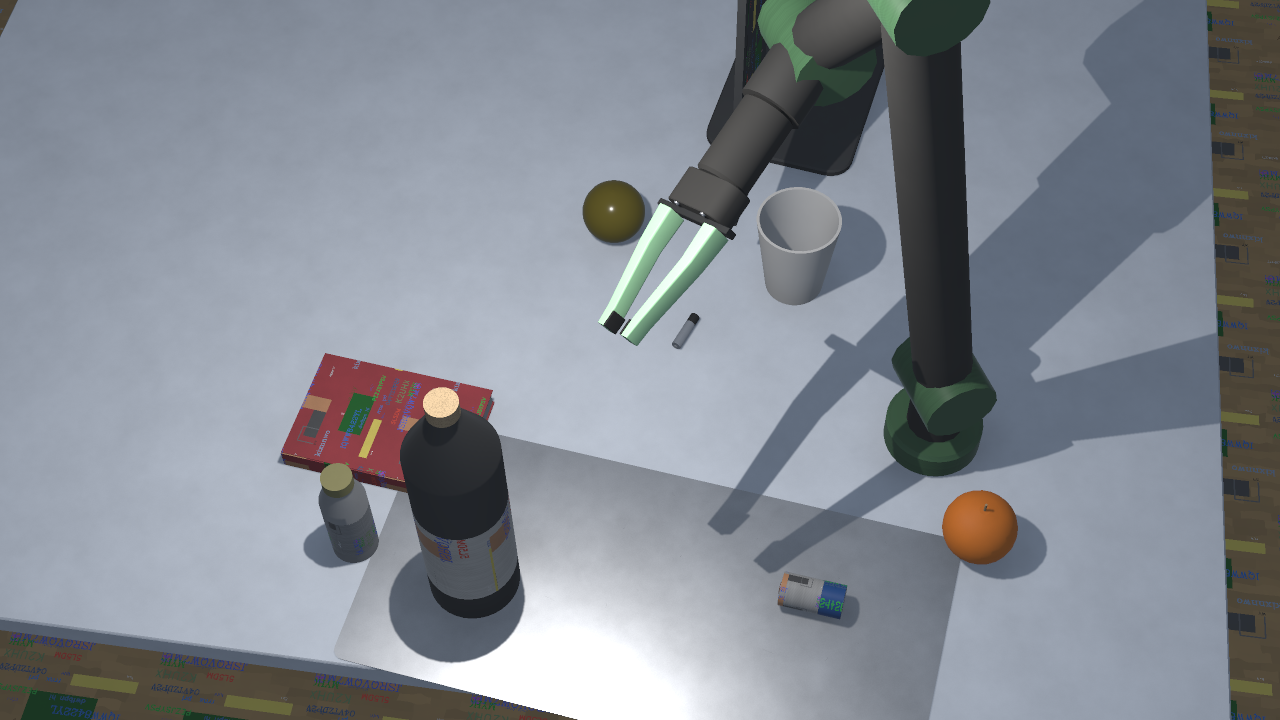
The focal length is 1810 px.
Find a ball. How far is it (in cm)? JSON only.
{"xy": [613, 211], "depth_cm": 193.8}
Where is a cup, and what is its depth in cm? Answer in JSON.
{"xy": [797, 231], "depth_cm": 193.7}
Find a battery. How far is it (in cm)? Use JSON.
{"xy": [812, 595], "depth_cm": 170.8}
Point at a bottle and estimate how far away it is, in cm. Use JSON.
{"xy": [347, 514], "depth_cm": 169.7}
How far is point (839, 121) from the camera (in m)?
2.07
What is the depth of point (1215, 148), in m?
2.89
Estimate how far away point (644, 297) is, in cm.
194.8
